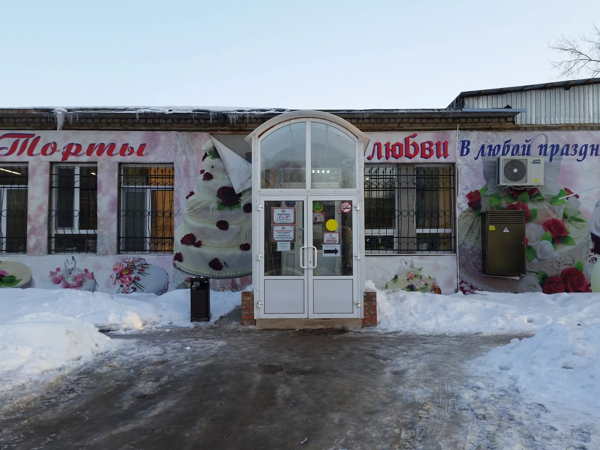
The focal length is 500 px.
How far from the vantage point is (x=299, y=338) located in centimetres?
737

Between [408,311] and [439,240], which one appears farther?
[439,240]

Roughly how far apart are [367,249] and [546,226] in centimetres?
382

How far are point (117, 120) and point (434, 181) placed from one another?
23.1 ft

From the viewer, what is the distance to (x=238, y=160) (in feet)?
36.0

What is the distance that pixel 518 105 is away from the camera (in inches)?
507

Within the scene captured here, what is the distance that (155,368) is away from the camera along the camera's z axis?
5.84 metres

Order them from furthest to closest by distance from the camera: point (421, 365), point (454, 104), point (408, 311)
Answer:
point (454, 104) → point (408, 311) → point (421, 365)

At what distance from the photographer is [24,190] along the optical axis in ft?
37.4

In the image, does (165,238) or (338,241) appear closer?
(338,241)

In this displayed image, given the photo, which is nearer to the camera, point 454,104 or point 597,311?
point 597,311

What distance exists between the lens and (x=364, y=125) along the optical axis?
10787mm

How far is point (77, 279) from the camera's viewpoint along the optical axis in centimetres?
1090

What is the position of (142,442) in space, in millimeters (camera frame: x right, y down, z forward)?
(-1165, 1613, 3749)

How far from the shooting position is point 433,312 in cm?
863

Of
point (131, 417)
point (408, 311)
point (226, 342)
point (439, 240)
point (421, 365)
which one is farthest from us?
point (439, 240)

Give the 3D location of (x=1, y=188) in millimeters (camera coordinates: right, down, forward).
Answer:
(-6603, -808, 11393)

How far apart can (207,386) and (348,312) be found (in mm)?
3423

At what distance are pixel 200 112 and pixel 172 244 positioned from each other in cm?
296

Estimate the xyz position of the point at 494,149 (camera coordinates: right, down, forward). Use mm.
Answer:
(4238, -1645, 10550)

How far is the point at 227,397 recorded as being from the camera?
15.6 feet

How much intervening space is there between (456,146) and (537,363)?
20.7 feet

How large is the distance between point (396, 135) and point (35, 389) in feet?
26.9
